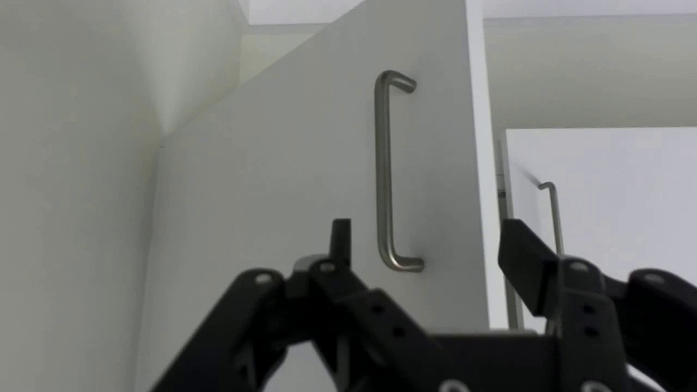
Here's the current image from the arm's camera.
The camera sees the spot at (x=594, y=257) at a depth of 48.1 centimetres.
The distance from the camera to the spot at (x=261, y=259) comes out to 33.1 centimetres.
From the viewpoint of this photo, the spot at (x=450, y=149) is 20.1 centimetres away.
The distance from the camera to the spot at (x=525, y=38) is 91.6 centimetres.
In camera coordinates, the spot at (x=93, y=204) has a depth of 39.8 centimetres.
